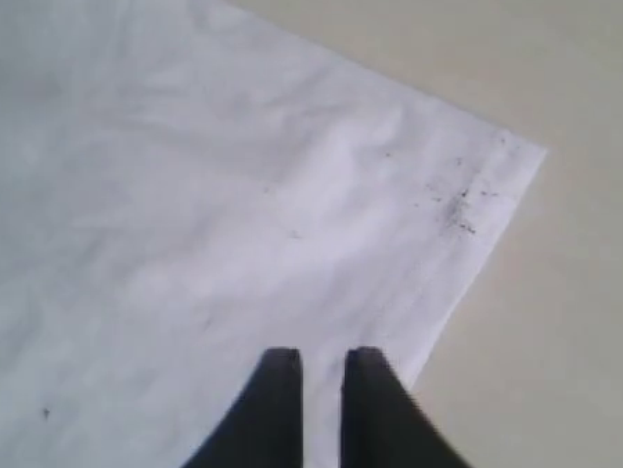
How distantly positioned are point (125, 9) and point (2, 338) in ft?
0.49

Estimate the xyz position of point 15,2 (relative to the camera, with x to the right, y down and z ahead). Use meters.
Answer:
(-0.132, -0.104, 0.306)

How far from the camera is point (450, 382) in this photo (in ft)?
0.81

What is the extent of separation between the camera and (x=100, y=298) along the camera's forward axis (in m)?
0.26

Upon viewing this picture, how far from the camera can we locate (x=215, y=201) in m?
0.27

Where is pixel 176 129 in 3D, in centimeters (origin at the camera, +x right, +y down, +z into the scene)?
(-5.6, -4.3, 28.2)

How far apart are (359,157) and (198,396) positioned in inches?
4.37

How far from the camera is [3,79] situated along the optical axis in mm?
294

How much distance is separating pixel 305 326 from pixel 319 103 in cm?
9.4

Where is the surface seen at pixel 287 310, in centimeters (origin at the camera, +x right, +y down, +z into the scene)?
(-0.9, 2.9, 25.7)

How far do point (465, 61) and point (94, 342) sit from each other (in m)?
0.19

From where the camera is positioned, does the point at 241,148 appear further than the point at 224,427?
Yes

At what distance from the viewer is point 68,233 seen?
271mm

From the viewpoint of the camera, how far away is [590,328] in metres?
0.25

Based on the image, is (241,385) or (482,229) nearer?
(241,385)

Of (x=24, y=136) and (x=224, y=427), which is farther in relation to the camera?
(x=24, y=136)

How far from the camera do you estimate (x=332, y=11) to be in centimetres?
29.7

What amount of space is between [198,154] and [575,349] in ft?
0.53

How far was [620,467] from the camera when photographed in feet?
0.77

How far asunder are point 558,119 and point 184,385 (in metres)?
0.18

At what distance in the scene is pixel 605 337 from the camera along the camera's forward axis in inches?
9.78
